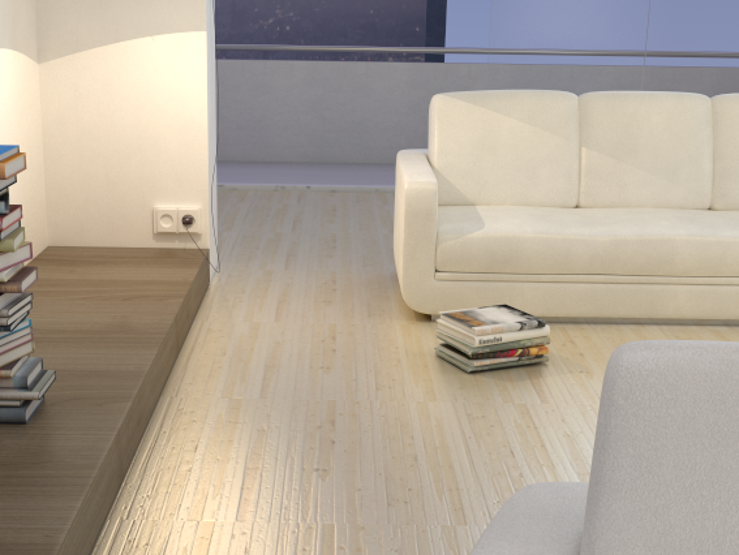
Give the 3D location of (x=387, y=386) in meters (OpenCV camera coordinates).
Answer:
(0.06, 0.36, 3.82)

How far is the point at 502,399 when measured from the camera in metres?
3.72

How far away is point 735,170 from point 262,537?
316 cm

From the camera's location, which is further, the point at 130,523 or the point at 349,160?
the point at 349,160

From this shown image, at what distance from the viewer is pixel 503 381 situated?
3905 mm

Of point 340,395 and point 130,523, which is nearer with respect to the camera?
point 130,523

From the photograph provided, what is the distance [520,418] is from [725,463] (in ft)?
7.39

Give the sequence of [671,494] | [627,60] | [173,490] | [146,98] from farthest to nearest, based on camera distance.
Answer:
[627,60] → [146,98] → [173,490] → [671,494]

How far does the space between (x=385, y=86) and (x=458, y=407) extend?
5279 mm

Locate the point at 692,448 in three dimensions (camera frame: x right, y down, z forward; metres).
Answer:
(0.37, 0.20, 1.33)

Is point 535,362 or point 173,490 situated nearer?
point 173,490

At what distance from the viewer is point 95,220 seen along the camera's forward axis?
503cm

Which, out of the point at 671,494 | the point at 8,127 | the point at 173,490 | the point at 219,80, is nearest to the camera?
the point at 671,494

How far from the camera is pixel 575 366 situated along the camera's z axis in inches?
161

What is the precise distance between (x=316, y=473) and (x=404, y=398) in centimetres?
68

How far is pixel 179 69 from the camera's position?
4889 mm

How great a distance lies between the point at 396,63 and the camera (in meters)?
8.56

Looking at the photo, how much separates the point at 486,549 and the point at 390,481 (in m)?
1.64

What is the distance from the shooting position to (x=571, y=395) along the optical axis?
149 inches

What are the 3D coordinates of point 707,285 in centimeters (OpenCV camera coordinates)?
(132, 4, 459)

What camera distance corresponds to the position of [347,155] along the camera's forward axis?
343 inches

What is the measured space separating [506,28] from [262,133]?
2.11 m

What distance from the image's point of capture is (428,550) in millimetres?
2676
